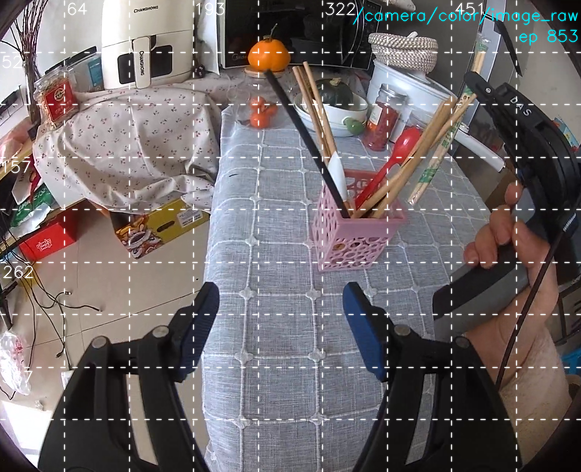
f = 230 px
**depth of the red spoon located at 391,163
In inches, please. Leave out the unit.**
9

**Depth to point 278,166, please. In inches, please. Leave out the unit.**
15

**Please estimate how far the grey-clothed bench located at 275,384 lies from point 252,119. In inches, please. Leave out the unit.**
18

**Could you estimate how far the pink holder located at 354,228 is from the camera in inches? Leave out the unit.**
8

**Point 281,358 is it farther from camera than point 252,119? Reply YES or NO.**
NO.

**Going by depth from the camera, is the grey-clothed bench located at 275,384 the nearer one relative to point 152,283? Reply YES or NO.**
YES.

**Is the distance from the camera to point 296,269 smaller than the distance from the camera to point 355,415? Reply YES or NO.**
NO.

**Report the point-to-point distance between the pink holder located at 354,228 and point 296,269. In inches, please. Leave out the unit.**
4

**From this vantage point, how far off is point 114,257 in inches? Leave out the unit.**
21

